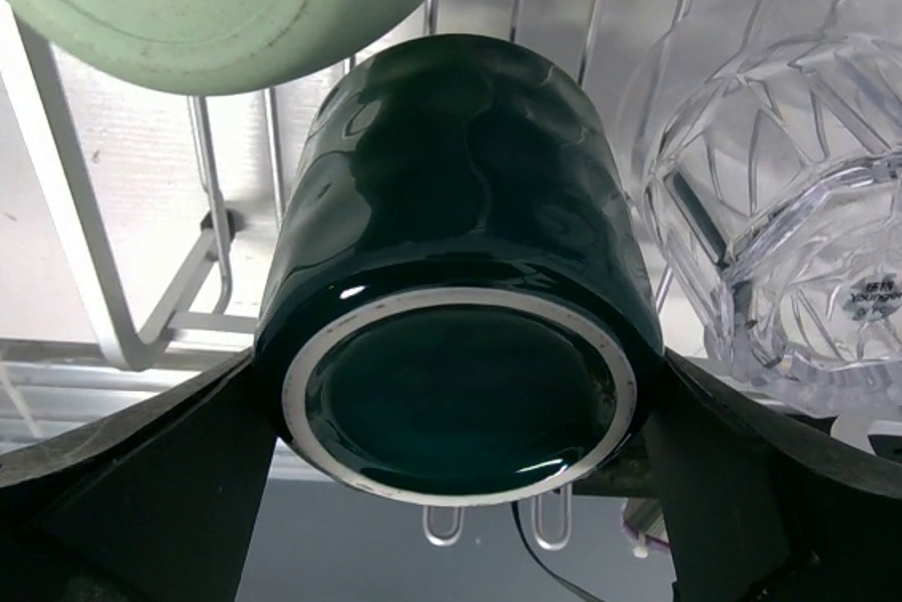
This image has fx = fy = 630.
[request] Verify: width of the dark green mug at [458, 347] > 20 centimetres? Answer yes or no.
[reply] no
[request] longest dimension the dark green mug at [458, 347]
Answer in cm. Round it.
[reply] ~11 centimetres
[request] Estimate the distance between the camera and the dark green mug at [458, 347]. Answer in cm. Round it.
[reply] ~11 centimetres
